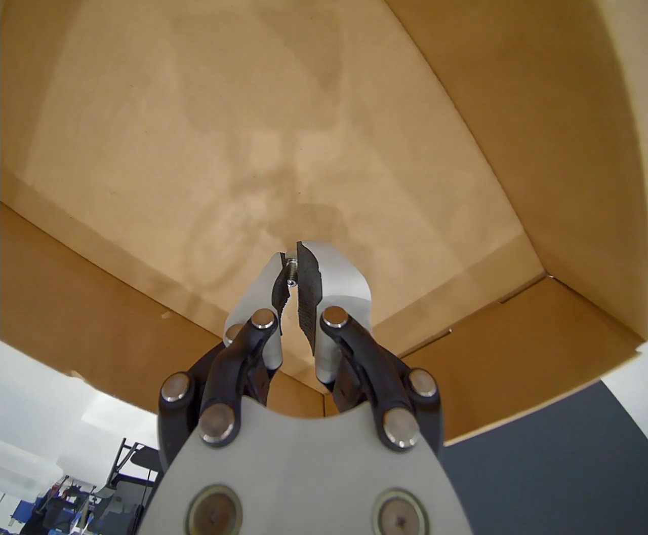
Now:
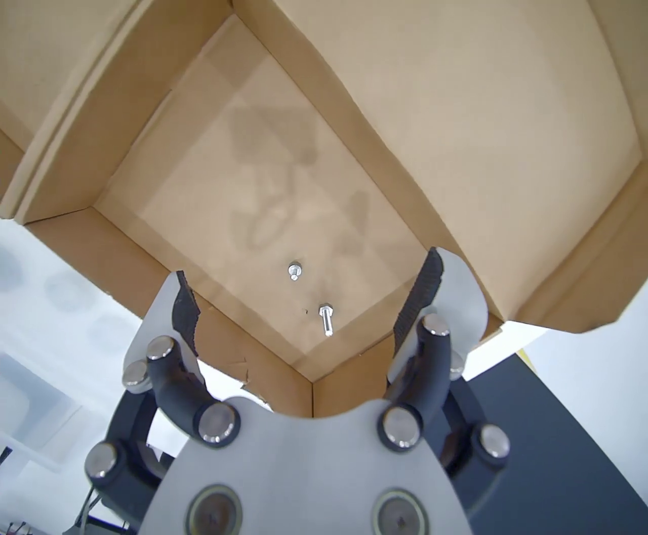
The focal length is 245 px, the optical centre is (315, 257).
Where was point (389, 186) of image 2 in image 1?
[475, 79]
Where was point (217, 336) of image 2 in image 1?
[175, 360]
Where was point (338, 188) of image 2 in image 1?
[358, 97]
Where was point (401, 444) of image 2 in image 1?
on the gripper
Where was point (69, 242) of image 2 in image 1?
out of view
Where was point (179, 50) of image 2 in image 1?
out of view
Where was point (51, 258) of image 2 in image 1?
out of view
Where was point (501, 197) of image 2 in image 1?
out of view
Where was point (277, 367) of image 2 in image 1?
[273, 384]
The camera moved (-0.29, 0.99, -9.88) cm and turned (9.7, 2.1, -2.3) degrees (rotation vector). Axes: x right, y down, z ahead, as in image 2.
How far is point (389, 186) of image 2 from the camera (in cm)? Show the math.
In image 1: (475, 79)
Lens distortion: too large to triangulate
Depth ≈ 19.0 cm
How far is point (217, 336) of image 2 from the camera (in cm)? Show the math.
In image 1: (175, 360)
Lens distortion: small
Corrected for the turn = (175, 360) rotated by (-9.7, -2.1, 2.3) degrees = (144, 410)
Disparity in y = 410 - 336 = 74 px
Pixels from centre = 410 - 257 = 153 px
Depth = (focal length * move down - pixels from centre * move ahead) / disparity = (245 * 0.99 - 153 * (-9.88)) / 74 = (242.55 - (-1511.64)) / 74 = 1754.19 / 74 = 23.7 cm
